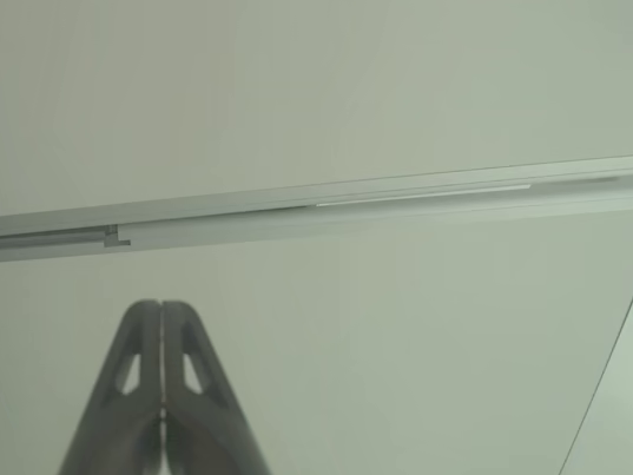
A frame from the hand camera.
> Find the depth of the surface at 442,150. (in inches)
Approx. 30.2 in
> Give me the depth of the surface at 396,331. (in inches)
Approx. 34.3 in
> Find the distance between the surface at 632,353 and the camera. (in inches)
Approx. 38.6 in
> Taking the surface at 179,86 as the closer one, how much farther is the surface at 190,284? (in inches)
Approx. 4.6 in
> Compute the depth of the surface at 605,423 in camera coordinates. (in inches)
Approx. 41.0 in
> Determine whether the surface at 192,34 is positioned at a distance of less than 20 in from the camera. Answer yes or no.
No
